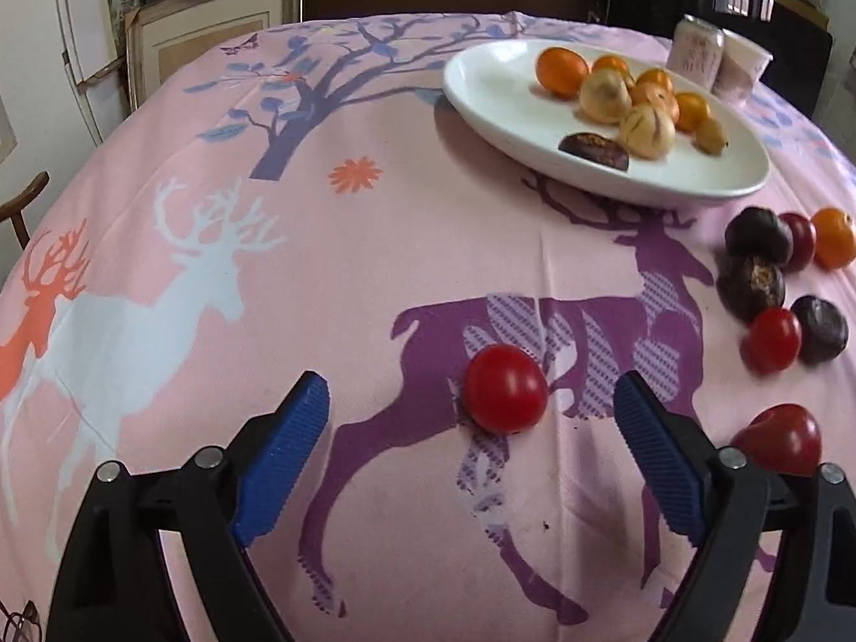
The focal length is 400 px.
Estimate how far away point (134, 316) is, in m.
0.138
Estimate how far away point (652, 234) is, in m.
0.205
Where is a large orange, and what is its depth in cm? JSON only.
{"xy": [563, 69], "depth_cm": 27.7}
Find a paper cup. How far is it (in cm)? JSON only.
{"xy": [742, 64], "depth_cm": 34.4}
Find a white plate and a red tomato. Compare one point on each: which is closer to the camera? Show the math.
White plate: pixel (492, 84), depth ≈ 29.6 cm
Red tomato: pixel (506, 386), depth ≈ 12.4 cm
Depths: 12.4 < 29.6
Answer: red tomato
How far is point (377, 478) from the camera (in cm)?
11.7
